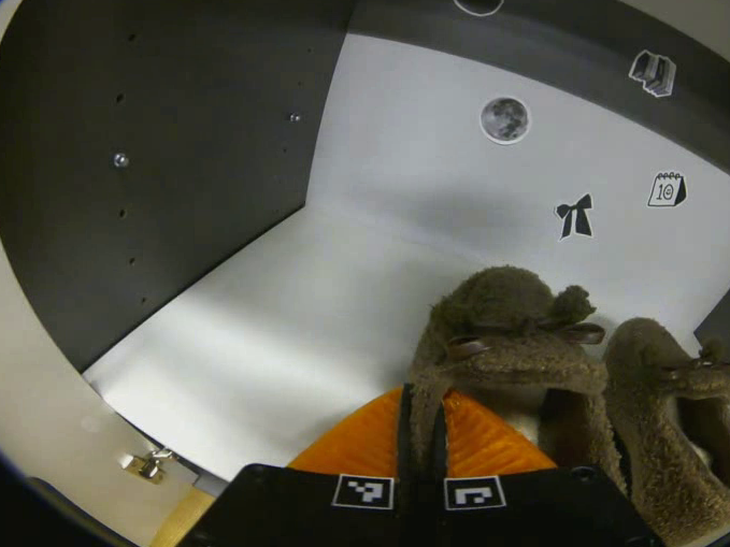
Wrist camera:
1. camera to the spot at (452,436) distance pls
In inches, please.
3.9 inches
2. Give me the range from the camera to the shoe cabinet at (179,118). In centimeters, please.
13.8 centimeters
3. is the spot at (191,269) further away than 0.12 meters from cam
yes
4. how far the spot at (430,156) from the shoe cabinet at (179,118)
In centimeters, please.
20.1 centimeters
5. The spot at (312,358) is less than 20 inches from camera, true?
yes
